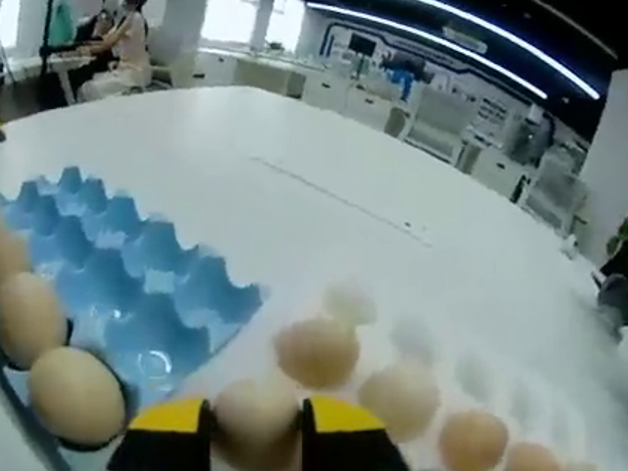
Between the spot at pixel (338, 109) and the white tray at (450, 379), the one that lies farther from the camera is the spot at pixel (338, 109).
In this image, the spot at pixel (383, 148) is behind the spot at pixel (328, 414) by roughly 647 mm.
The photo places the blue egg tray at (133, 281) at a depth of 159 mm.
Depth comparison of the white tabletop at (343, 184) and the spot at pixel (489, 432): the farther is the white tabletop at (343, 184).
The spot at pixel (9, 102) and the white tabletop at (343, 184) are 2254 mm apart.
